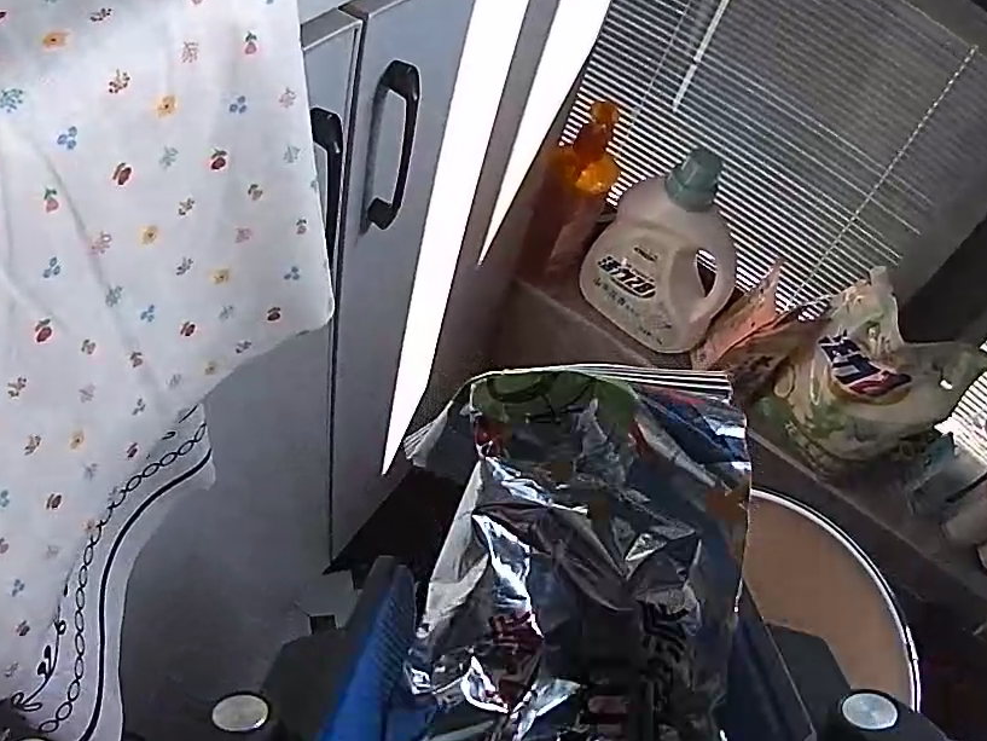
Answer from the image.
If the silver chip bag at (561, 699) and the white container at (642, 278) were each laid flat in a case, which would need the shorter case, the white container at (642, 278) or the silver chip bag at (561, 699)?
The silver chip bag.
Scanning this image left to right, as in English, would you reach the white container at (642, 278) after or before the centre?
After.
